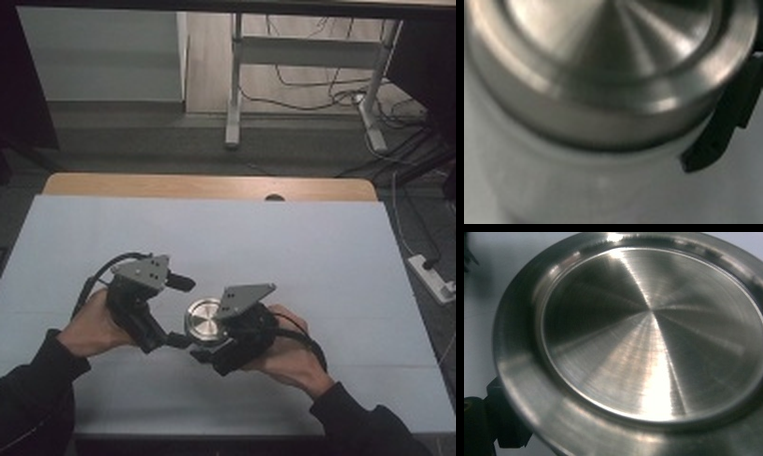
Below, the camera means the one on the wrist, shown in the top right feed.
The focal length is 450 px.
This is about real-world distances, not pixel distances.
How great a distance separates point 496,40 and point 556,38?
0.013 metres

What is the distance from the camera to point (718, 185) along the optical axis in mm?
238

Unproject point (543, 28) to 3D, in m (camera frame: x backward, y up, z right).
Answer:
(-0.097, 0.019, -0.015)

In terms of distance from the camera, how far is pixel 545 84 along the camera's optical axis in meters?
0.092

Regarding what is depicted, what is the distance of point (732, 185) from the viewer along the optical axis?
0.239 m

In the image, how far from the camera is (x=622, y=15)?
10.3 cm

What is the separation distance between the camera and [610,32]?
0.101 m

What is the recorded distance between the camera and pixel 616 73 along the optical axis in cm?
9.7

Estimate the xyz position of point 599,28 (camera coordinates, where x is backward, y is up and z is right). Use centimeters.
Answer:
(-10.0, 1.9, -0.3)

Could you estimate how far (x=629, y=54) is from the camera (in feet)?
0.327

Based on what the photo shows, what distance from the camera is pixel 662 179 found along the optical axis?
233mm

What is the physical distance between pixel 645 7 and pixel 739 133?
0.164 meters

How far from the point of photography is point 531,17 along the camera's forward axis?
97mm

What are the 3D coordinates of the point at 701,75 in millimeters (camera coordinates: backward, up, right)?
(-102, 8, 19)
